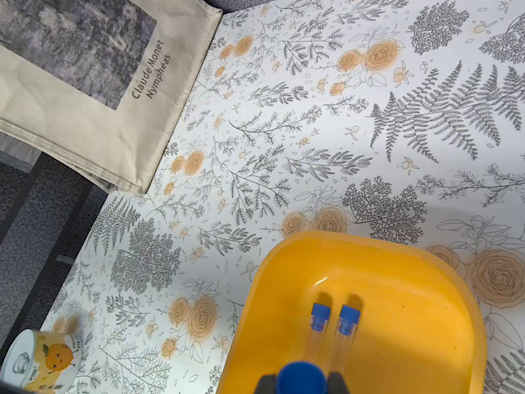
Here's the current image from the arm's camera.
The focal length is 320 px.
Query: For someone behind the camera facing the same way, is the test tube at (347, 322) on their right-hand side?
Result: yes
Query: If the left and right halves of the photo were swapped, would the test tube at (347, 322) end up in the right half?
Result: no
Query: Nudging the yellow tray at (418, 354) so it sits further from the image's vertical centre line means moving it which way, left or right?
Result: right
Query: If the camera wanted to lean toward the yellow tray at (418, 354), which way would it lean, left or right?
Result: right
